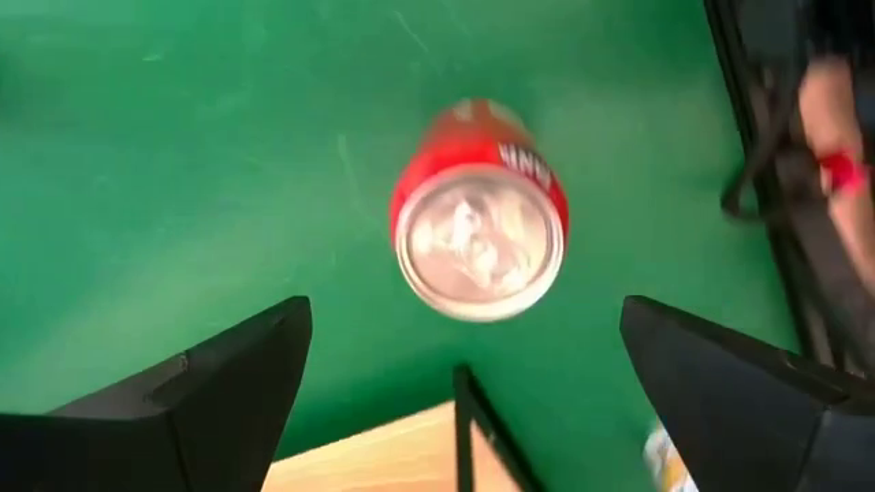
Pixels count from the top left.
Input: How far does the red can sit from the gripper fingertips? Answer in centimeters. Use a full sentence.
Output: The red can lies roughly 4.7 centimetres from the fingertips.
